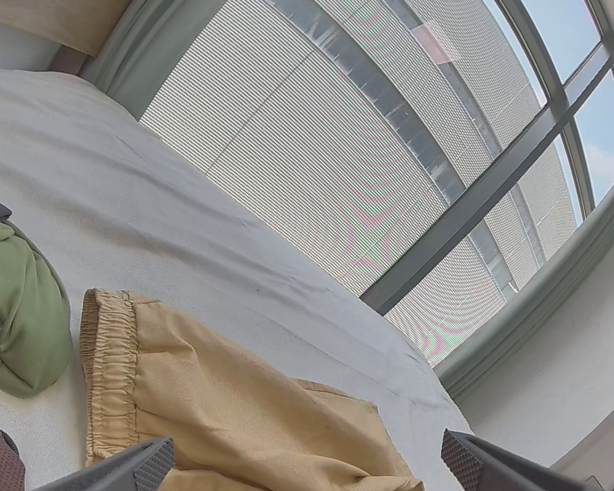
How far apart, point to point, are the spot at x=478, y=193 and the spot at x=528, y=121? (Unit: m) Straight line: 0.6 meters.
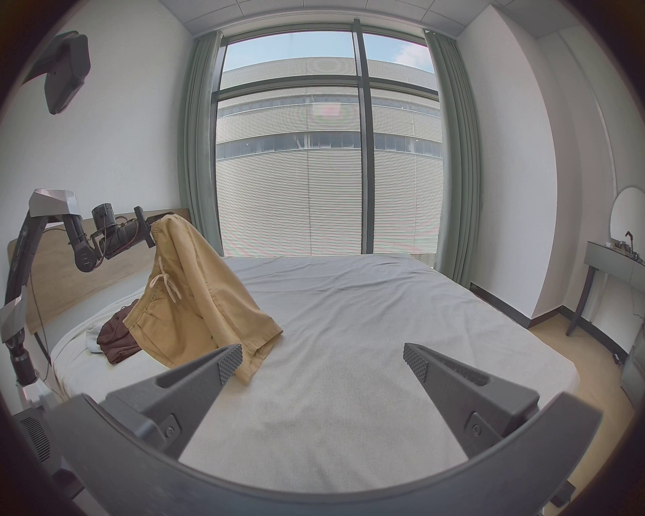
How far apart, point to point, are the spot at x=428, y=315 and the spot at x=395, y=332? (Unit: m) Straight line: 0.2 meters.
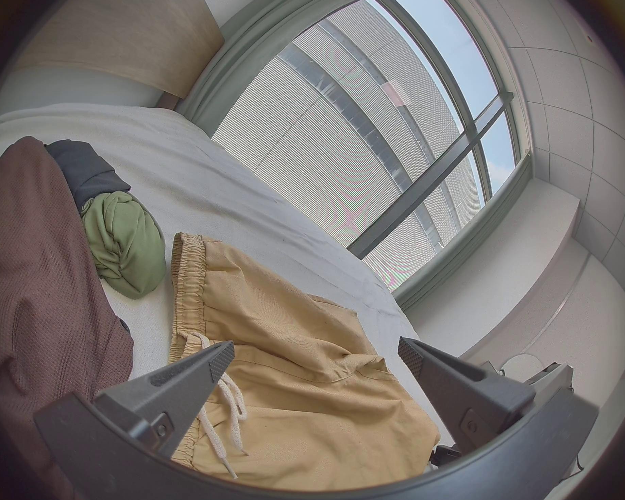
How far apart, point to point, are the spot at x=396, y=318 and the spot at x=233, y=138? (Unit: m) Straight line: 1.4 meters.
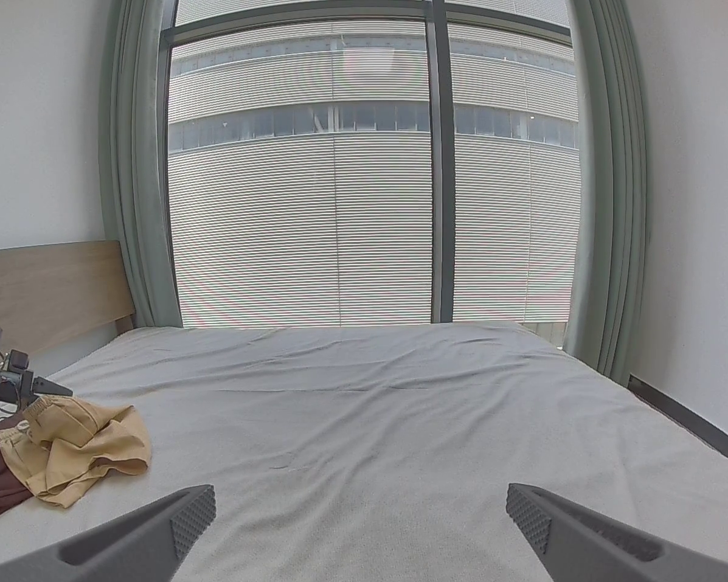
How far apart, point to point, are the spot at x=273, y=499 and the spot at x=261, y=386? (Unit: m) Straight line: 0.4 meters.
